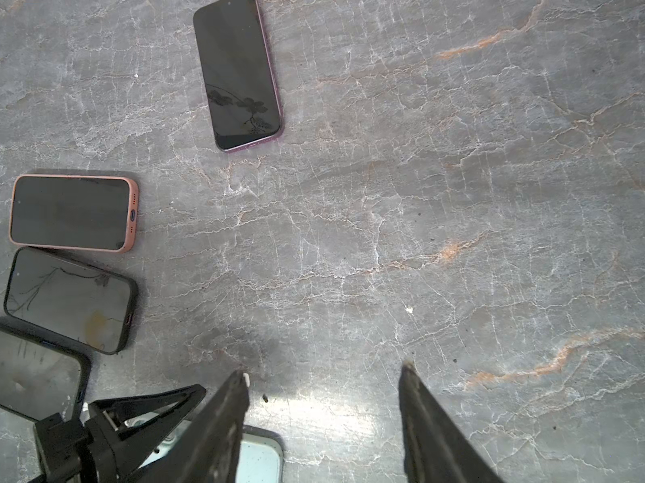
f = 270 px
Q: Point to a phone, then give the depth in millimeters.
A: (238, 75), 266 mm
Q: Give the pixel coordinates of a pink case.
A: (71, 213)
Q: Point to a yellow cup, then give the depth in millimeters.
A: I can't find the yellow cup in this picture.
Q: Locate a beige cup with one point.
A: The camera can't see the beige cup from here.
